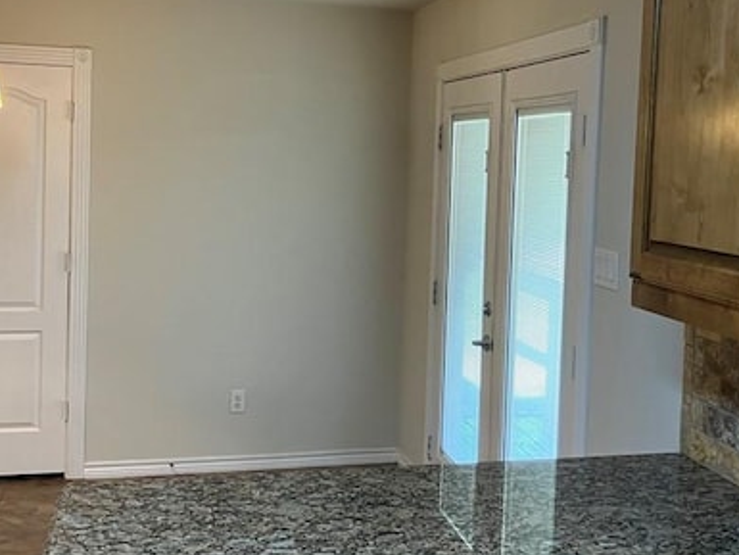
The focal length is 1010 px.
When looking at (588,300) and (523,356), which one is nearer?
(588,300)

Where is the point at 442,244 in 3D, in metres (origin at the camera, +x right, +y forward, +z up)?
(0.33, 4.57, 0.15)

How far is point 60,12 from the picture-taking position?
4653mm

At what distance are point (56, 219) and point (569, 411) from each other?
8.90ft

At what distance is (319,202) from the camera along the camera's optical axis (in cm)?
506

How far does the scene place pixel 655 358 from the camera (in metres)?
2.74

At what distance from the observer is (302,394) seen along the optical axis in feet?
17.0

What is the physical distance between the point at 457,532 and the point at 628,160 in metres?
1.37

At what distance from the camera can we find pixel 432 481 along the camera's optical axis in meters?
2.21

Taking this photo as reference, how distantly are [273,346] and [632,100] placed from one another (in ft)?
8.91

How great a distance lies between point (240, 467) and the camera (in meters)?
5.12

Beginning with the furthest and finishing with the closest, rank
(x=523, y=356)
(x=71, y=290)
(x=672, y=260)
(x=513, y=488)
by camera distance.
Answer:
1. (x=71, y=290)
2. (x=523, y=356)
3. (x=513, y=488)
4. (x=672, y=260)

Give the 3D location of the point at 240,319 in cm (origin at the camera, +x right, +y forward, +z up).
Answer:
(-63, 504, -20)

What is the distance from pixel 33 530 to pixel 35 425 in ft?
2.24

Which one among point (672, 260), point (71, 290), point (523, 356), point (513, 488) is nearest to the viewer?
point (672, 260)

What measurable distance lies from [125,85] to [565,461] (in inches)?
123

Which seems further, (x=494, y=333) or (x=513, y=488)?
(x=494, y=333)

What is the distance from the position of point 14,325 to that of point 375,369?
1746 mm

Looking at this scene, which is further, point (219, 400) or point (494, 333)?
point (219, 400)

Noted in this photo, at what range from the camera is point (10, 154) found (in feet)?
15.5

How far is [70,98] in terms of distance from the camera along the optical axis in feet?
15.5

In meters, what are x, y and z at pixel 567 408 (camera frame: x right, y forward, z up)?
(0.63, 3.25, -0.42)

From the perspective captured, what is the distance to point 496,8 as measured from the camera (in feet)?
12.7
